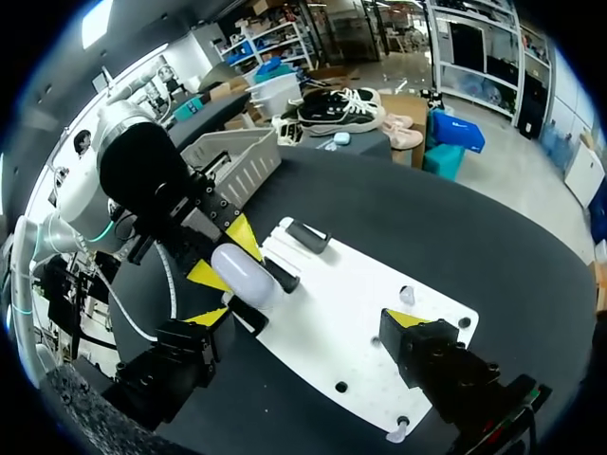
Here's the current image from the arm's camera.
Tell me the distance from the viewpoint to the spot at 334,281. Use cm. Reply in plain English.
The depth of the spot at 334,281 is 22.9 cm.
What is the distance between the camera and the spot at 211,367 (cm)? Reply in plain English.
Seen from the camera, the spot at 211,367 lies at a depth of 6.5 cm.
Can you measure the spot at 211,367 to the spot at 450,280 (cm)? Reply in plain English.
The real-world distance between the spot at 211,367 and the spot at 450,280 is approximately 24.4 cm.
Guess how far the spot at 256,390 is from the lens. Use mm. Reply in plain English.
The estimated depth of the spot at 256,390 from the camera is 188 mm.
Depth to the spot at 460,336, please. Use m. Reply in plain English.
The depth of the spot at 460,336 is 0.148 m.
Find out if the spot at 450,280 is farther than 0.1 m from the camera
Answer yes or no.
Yes.
